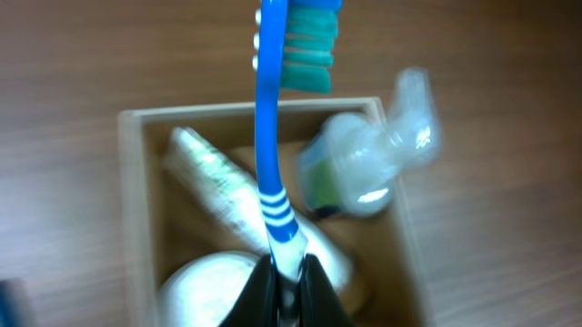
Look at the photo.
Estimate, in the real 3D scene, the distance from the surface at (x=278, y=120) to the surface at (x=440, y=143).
9.4 inches

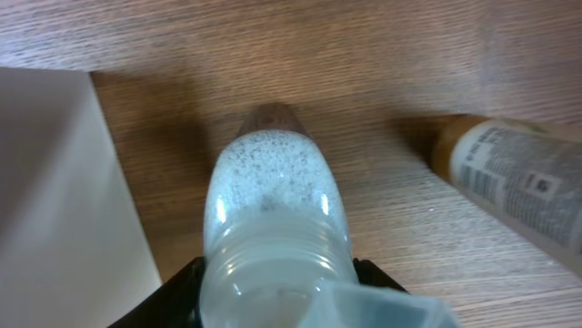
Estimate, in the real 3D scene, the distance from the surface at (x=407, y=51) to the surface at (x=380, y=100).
1.3 inches

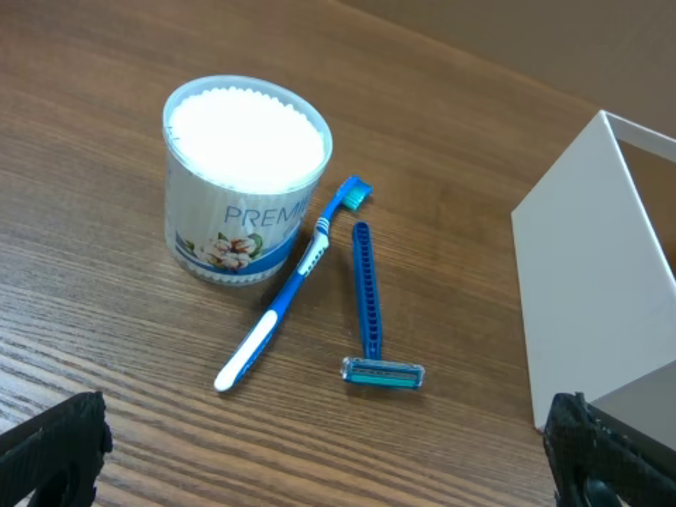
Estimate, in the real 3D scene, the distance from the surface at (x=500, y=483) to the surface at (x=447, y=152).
10.7 inches

